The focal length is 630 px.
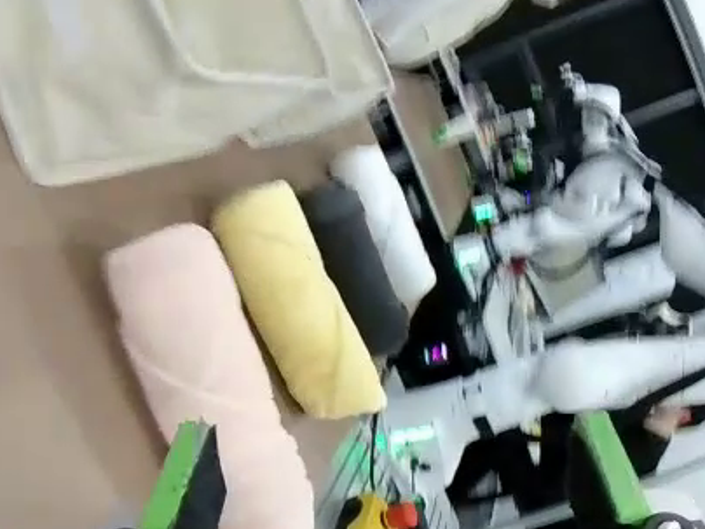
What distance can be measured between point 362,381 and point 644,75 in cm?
424.0

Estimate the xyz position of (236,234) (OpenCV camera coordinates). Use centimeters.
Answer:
(-9.7, -2.5, 52.5)

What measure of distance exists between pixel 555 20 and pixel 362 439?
12.791 ft

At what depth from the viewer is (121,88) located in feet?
1.102

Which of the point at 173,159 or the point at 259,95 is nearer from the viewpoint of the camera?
the point at 259,95

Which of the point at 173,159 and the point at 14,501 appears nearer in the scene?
the point at 14,501

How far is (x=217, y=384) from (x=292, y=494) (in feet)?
0.310

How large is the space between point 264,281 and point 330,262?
17.2 cm

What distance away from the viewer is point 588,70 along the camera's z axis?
4099 mm

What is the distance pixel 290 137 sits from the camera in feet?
2.497

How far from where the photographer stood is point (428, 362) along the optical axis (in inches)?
107.14

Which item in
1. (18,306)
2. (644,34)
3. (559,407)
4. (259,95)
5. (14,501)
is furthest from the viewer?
(644,34)

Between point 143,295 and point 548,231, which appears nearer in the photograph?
point 143,295

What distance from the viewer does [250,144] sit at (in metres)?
0.669

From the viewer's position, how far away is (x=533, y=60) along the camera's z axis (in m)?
4.169

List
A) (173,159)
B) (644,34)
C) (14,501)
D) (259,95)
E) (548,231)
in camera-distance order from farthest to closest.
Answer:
(644,34) > (548,231) > (173,159) > (259,95) > (14,501)

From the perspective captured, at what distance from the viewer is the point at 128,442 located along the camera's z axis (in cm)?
36.7

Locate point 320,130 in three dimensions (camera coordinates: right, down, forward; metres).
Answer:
(-0.043, -0.176, 0.819)

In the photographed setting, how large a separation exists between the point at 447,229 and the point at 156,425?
1.845 metres

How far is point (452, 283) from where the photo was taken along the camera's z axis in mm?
2145

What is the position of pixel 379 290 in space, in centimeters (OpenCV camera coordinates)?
(3.0, 2.9, 69.8)

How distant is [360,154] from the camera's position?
0.850 meters

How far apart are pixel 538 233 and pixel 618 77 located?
2.493 metres
